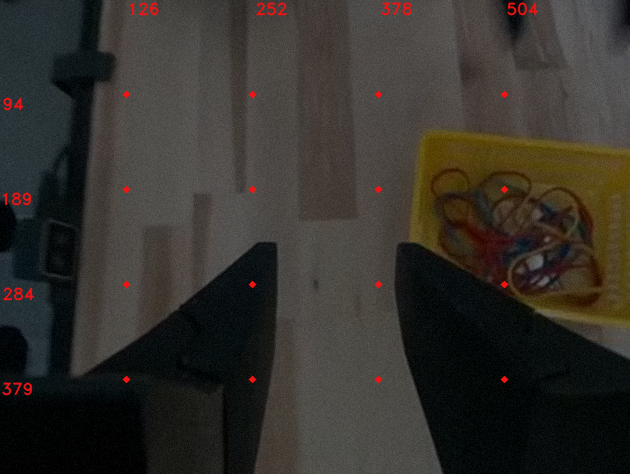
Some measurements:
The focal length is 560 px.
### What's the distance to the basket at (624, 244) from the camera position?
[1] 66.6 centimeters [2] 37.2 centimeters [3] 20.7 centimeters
2

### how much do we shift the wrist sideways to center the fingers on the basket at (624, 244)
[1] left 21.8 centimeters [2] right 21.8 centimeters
2

